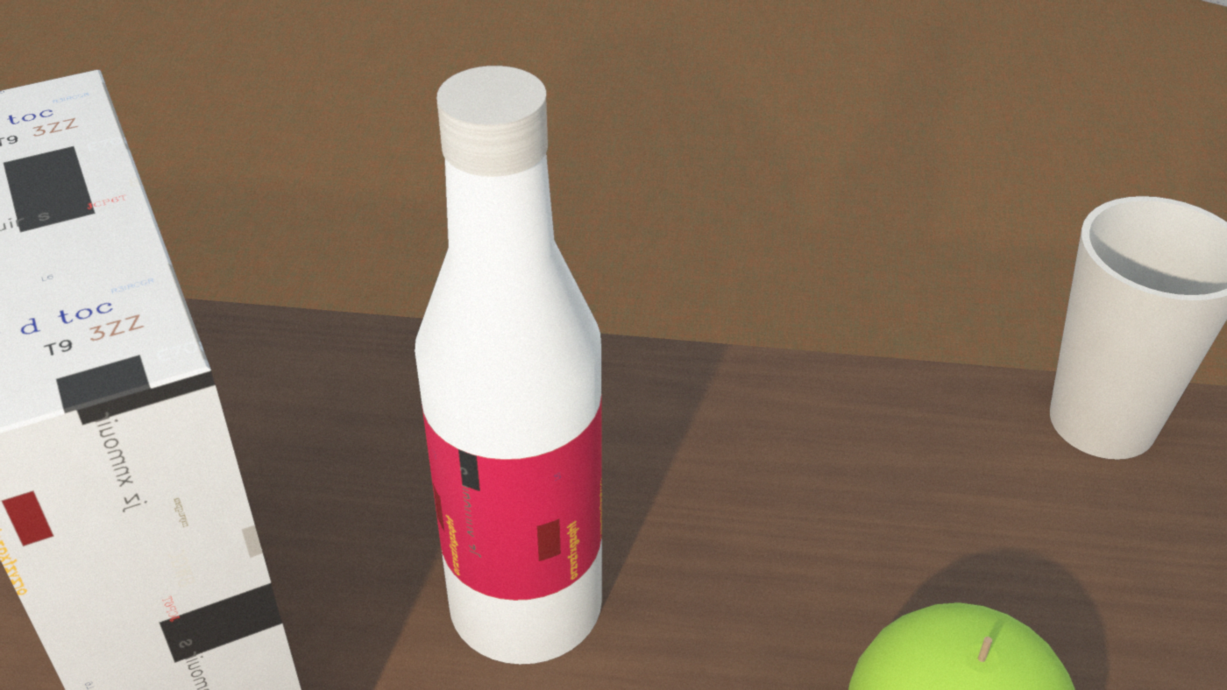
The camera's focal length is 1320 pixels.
A grasp on the bottle requires a jaw opening of about 5.8 centimeters.
A straight line from the bottle near column 510, row 385 to the cup near column 1136, row 326 would be 26.4 centimeters long.
From the lens, the cup is about 51.8 centimeters away.
